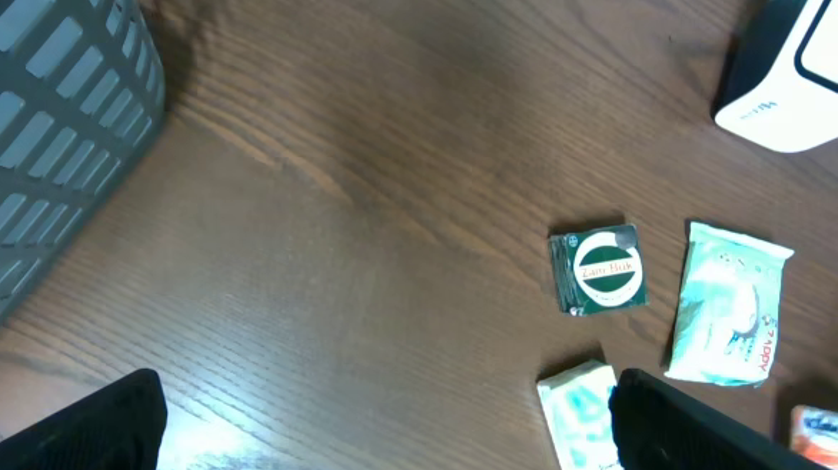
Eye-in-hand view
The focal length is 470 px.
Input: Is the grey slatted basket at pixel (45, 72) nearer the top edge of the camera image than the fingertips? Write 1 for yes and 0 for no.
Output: 1.
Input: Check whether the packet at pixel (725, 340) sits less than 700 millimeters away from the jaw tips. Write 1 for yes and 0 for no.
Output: 1
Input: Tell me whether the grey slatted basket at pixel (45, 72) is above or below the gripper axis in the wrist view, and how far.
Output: Up 51 millimeters.
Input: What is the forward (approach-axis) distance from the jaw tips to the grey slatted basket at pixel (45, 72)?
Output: Roughly 111 millimeters.
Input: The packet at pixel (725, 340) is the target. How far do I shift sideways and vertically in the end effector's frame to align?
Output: Right 262 millimeters / down 157 millimeters.
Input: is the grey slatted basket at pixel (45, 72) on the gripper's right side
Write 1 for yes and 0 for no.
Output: 0
